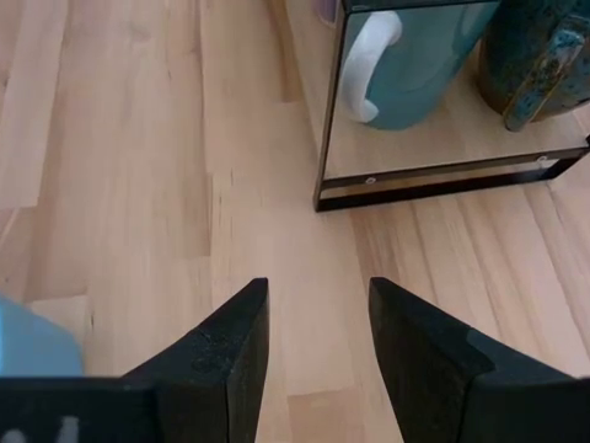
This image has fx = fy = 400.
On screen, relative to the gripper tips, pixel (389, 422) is lower.
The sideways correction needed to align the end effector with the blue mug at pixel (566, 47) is 12.2 cm to the right.
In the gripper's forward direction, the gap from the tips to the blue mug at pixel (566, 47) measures 11.0 cm.
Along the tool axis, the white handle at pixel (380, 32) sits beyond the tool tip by 12.3 cm.
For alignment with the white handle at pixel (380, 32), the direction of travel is right.
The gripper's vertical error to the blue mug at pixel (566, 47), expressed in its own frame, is 6.9 cm up.
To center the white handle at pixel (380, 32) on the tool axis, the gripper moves 3.6 cm to the right and 7.6 cm up.
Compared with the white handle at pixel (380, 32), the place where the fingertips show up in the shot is lower.
